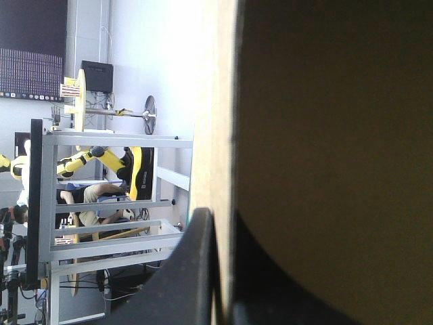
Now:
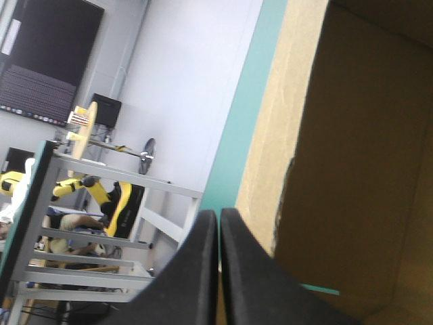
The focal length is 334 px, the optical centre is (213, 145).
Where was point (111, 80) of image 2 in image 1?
[96, 43]
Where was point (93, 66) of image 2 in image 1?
[74, 32]
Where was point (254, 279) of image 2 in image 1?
on the gripper
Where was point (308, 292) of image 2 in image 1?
on the gripper
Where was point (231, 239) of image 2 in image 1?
on the gripper
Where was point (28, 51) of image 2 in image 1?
[3, 29]
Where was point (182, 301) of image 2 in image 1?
on the gripper
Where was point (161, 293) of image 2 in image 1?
on the gripper
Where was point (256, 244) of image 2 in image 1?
on the gripper
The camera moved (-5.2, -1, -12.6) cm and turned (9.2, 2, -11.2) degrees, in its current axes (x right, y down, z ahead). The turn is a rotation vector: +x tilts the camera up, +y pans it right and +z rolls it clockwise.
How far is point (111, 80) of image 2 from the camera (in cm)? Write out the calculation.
Match in image 1: (96, 43)
Lens distortion: small
With the camera's turn undone = (96, 43) rotated by (-9.2, -2, 11.2) degrees = (104, 77)
Parallax in x = 104 - 111 = -7 px, too small to triangulate
Depth by eye ~ 484.0 cm
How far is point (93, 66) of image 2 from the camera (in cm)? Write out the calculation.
Match in image 1: (74, 32)
Lens distortion: small
With the camera's turn undone = (74, 32) rotated by (-9.2, -2, 11.2) degrees = (86, 63)
Parallax in x = 86 - 93 = -7 px, too small to triangulate
Depth by eye ~ 472.0 cm
